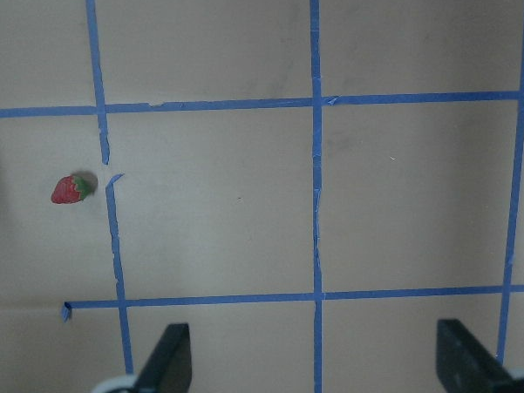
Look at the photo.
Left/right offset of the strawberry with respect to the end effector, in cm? left by 24.6
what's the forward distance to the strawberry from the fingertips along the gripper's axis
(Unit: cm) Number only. 28.8
